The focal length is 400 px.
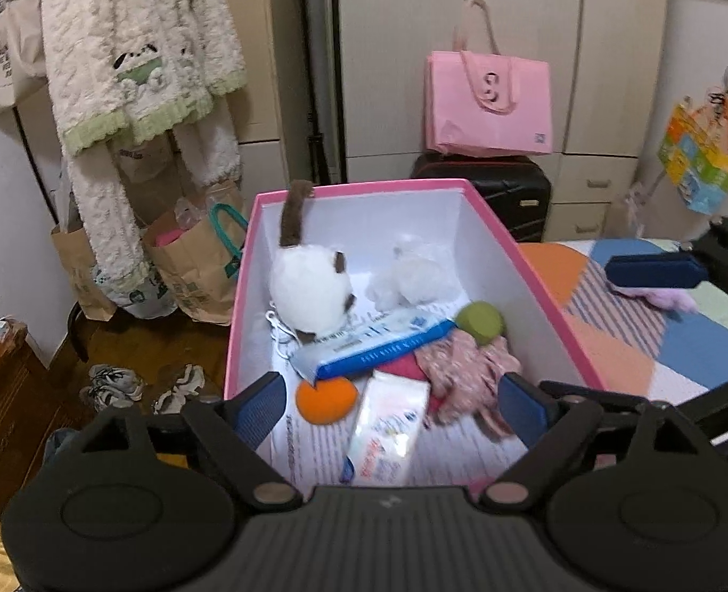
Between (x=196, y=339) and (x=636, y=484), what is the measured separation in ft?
4.344

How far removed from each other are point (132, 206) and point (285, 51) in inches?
27.67

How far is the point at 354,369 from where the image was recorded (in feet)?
0.915

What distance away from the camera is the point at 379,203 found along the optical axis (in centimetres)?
37.4

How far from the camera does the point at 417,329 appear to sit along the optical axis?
303mm

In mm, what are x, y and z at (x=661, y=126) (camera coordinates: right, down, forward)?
(969, -555, 942)

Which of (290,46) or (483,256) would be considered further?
(290,46)

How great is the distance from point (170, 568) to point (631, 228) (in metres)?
1.457

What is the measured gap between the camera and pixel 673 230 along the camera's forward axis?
975 millimetres

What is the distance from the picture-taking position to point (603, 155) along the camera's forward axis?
1081 millimetres

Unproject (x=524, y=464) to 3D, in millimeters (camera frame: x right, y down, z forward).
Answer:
(29, 32, 65)

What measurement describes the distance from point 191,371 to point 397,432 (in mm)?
1006

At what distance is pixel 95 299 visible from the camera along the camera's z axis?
1.085 m

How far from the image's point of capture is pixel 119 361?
116.7cm

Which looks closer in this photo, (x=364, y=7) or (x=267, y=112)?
(x=364, y=7)

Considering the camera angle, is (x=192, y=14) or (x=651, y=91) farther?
(x=651, y=91)

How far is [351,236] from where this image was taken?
393 millimetres

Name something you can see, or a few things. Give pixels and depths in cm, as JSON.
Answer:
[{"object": "patchwork bedspread", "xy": [703, 340], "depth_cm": 32.6}]
